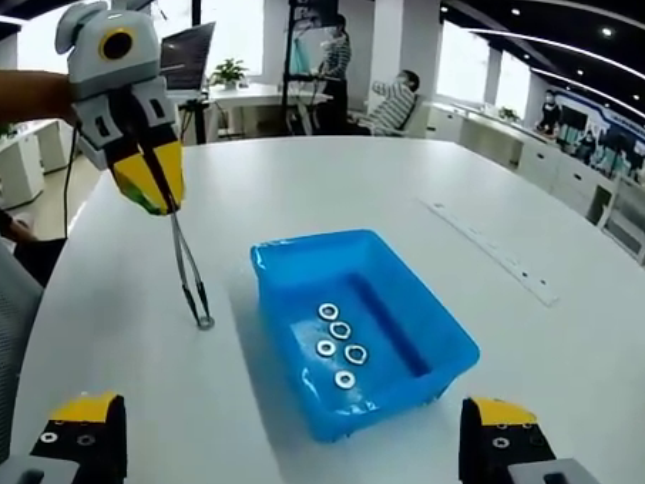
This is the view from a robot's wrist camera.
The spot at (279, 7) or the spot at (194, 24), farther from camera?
spot at (279, 7)
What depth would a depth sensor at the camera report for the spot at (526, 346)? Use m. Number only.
0.25
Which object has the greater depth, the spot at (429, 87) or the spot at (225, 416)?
spot at (429, 87)
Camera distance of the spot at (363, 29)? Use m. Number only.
3.68
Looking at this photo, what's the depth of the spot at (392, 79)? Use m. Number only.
3.67
